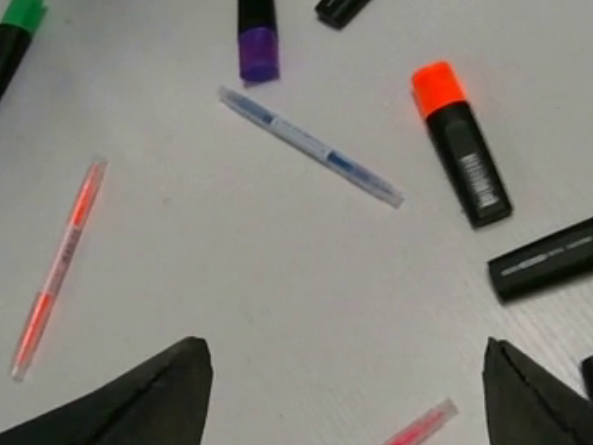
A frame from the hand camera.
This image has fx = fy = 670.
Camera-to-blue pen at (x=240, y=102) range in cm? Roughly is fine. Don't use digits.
forty-four centimetres
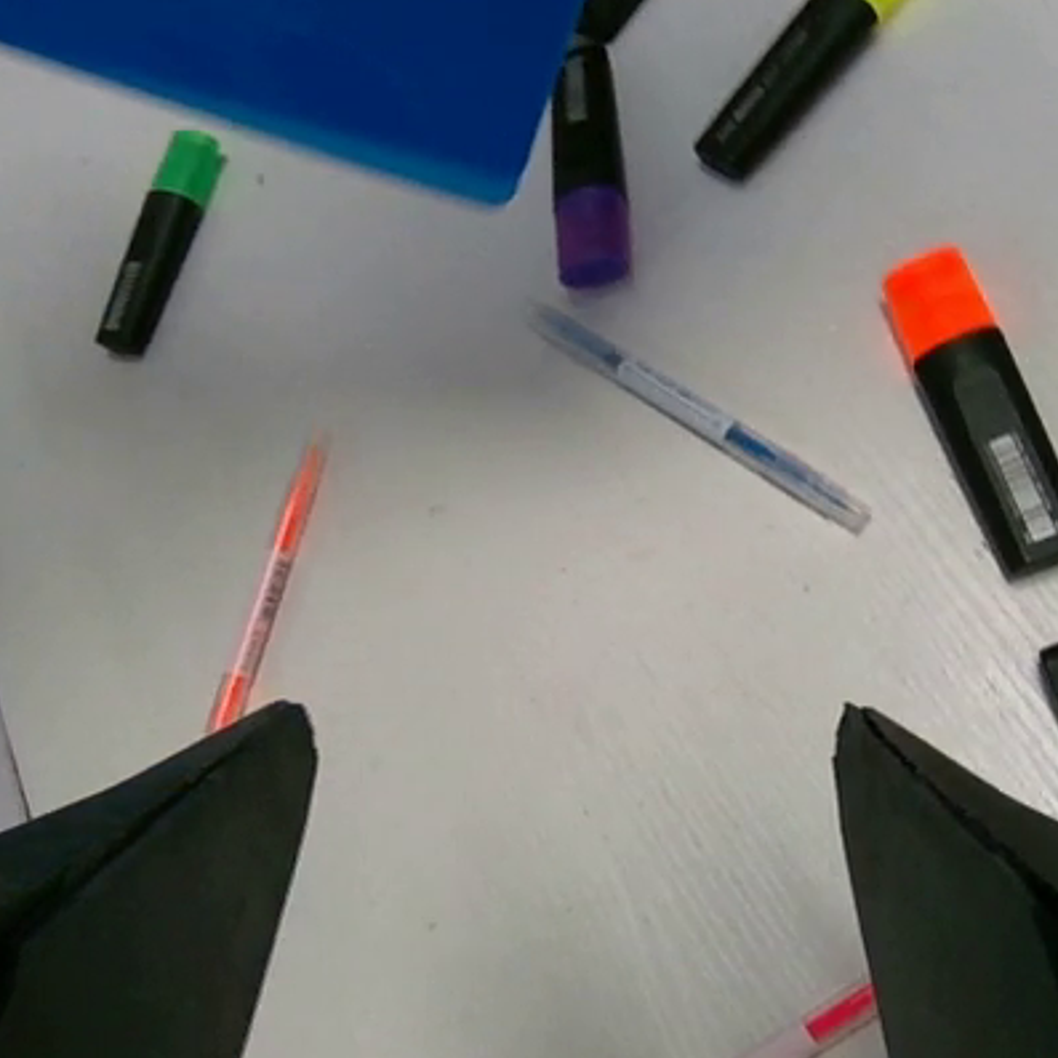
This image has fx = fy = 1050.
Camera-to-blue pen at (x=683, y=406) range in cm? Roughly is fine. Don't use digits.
thirty-five centimetres
